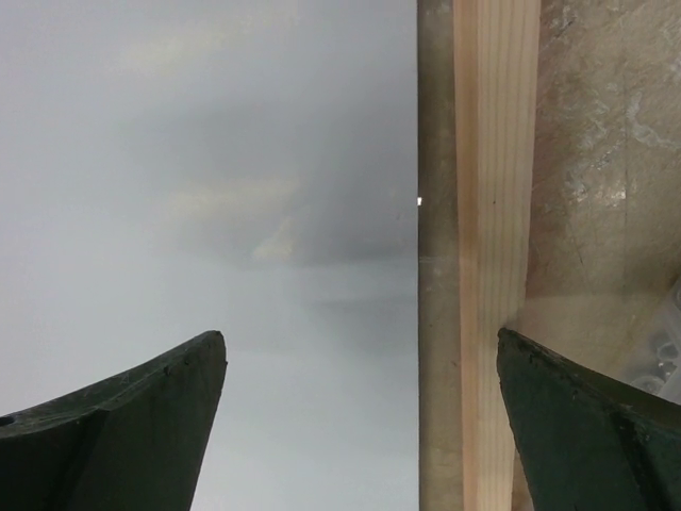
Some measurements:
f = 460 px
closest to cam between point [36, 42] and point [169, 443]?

point [169, 443]

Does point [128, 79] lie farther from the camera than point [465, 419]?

no

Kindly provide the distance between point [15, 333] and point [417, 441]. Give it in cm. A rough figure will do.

roughly 21 cm

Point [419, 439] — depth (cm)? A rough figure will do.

roughly 21 cm

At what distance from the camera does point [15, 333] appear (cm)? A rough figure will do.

roughly 24 cm

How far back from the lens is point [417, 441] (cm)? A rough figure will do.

roughly 21 cm

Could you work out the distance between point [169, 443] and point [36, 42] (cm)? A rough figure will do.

roughly 14 cm

